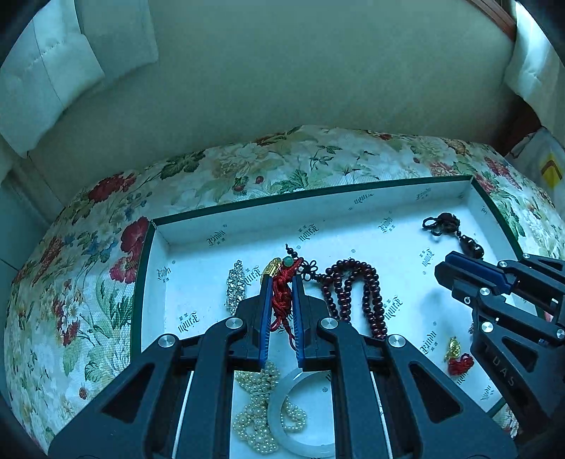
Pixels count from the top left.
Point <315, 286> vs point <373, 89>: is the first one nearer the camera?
yes
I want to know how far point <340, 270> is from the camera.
14.9 centimeters
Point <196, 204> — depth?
23.1 centimeters
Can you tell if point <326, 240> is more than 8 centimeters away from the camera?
yes
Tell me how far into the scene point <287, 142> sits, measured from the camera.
26.8 centimeters
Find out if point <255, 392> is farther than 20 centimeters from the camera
no
